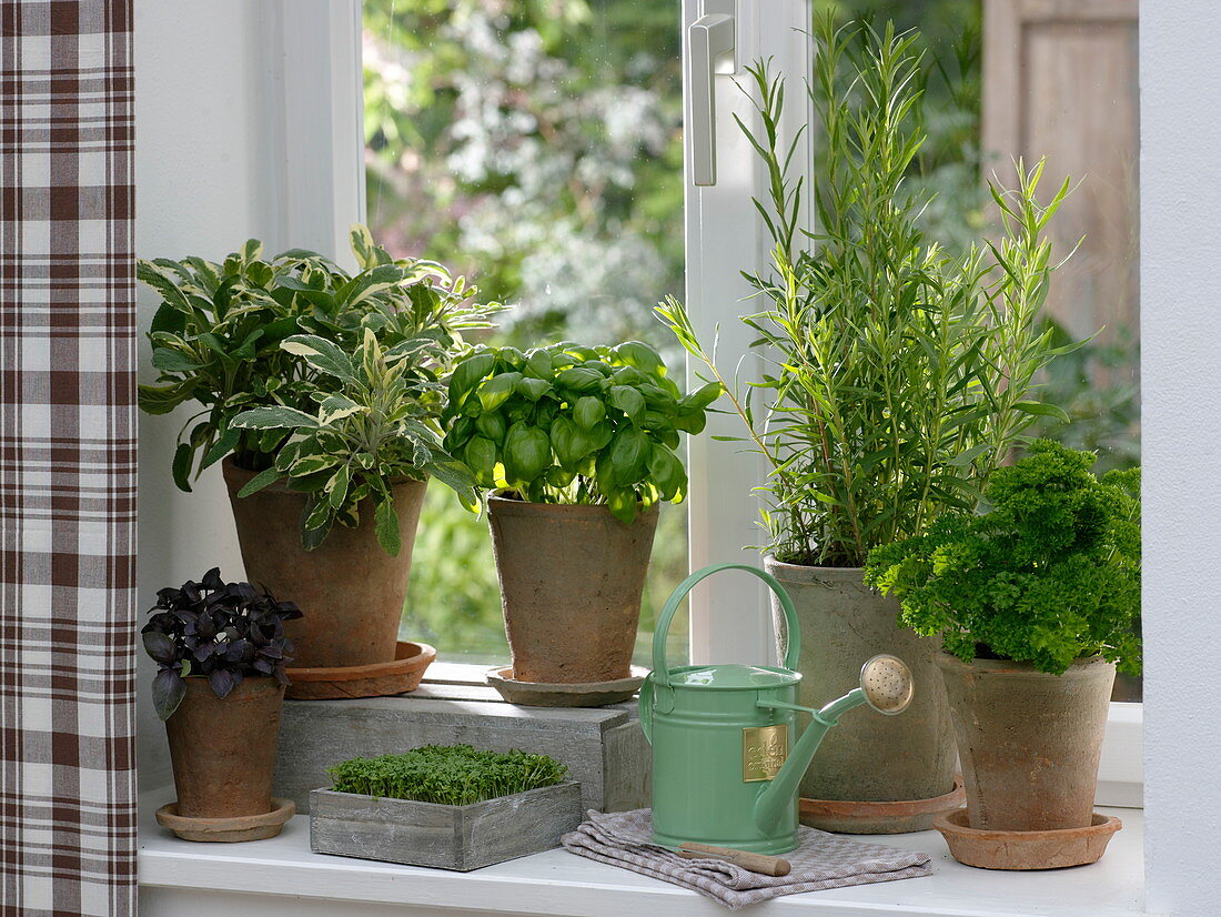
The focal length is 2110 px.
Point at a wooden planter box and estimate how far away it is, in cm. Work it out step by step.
Location: (443, 828)
Edge pixels: (309, 830), (581, 820)
Size in the image = sqrt((581 - 309)^2 + (830 - 820)^2) = 272 px
Actual size: about 21.6 cm
Depth = focal length * actual size / size in the image = 2110 * 21.6 / 272 = 167.6 cm
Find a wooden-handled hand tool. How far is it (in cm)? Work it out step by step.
Location: (736, 858)
Edge pixels: (679, 847), (791, 868)
Size in the image = sqrt((791 - 679)^2 + (868 - 847)^2) = 114 px
Actual size: about 8.7 cm
Depth = focal length * actual size / size in the image = 2110 * 8.7 / 114 = 161.0 cm
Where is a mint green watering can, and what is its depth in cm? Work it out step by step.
Location: (743, 735)
Edge pixels: (655, 840), (875, 657)
Size in the image = sqrt((875 - 655)^2 + (840 - 657)^2) = 286 px
Actual size: about 22.5 cm
Depth = focal length * actual size / size in the image = 2110 * 22.5 / 286 = 166.0 cm
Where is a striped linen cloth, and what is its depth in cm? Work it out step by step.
Location: (733, 878)
Edge pixels: (561, 842), (927, 875)
Size in the image = sqrt((927 - 561)^2 + (875 - 842)^2) = 367 px
Actual size: about 28.5 cm
Depth = focal length * actual size / size in the image = 2110 * 28.5 / 367 = 163.9 cm
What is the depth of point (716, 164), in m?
1.926
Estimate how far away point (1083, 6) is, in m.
1.823
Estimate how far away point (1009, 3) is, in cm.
184.8
